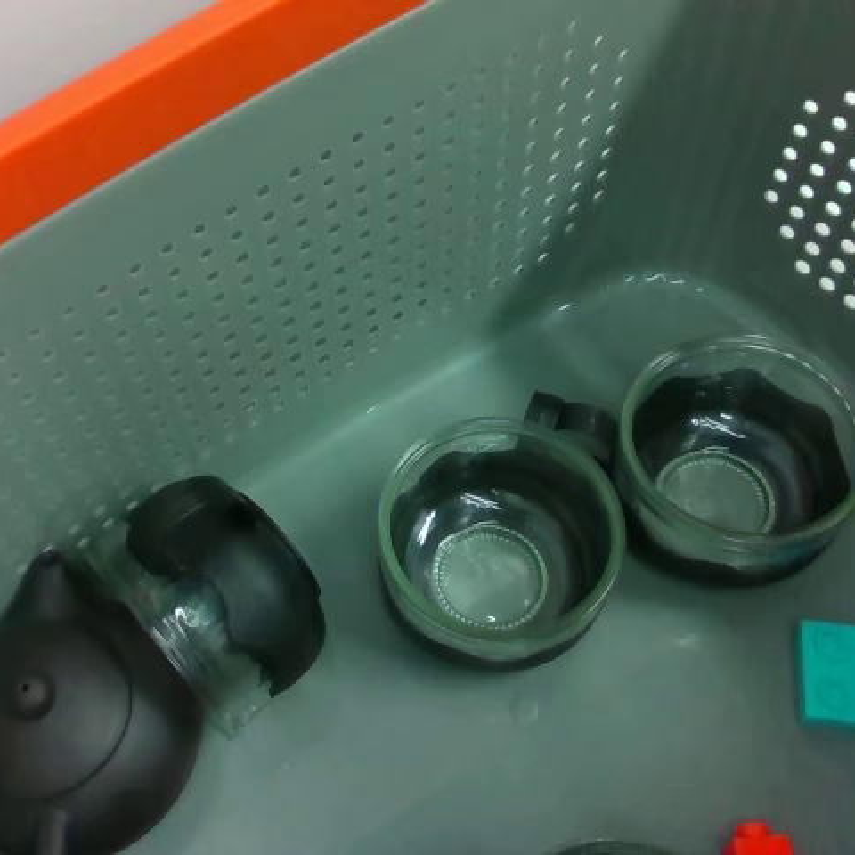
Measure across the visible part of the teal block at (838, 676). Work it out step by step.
Physical size ≈ 3.2 cm
Opposite edges: (838, 622), (838, 725)
Apparent size = 725 − 622 = 103 px
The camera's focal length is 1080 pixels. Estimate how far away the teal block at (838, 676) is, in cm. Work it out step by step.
Distance from the camera = focal length × physical size / apparent size = 1080 × 3.2 / 103 = 33.6 cm
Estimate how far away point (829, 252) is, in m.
0.363
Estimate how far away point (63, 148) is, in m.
0.238
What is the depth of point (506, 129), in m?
0.323
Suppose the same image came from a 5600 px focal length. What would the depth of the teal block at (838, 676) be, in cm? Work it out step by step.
Distance from the camera = focal length × physical size / apparent size = 5600 × 3.2 / 103 = 174.0 cm
